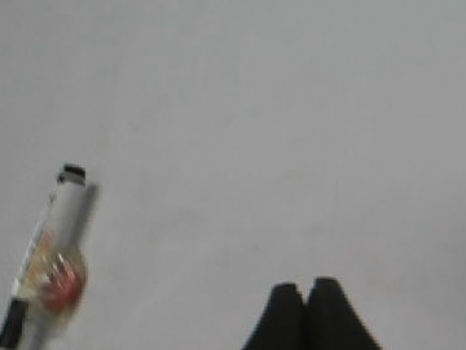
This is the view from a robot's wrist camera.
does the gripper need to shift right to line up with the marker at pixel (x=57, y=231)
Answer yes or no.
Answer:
No
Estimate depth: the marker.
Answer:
About 379 mm
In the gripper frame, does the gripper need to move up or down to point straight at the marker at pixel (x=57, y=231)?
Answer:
Down
